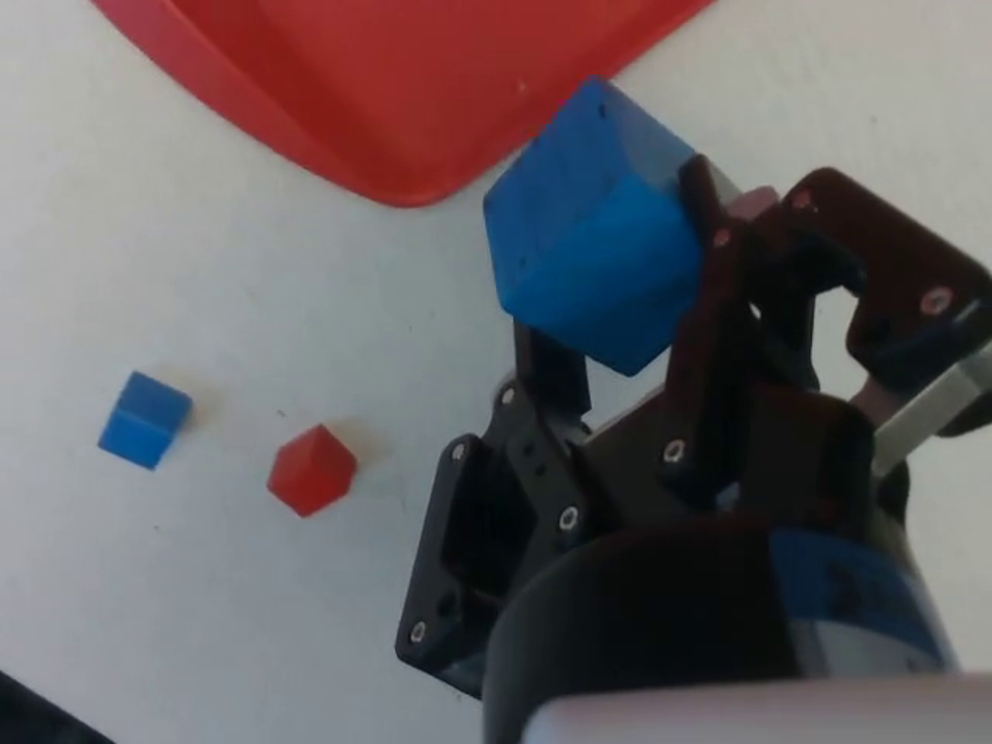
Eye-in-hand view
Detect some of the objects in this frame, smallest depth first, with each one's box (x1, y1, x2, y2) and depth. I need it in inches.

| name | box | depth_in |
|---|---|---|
| red tray | [93, 0, 711, 206] | 14.8 |
| red block | [268, 425, 358, 518] | 18.1 |

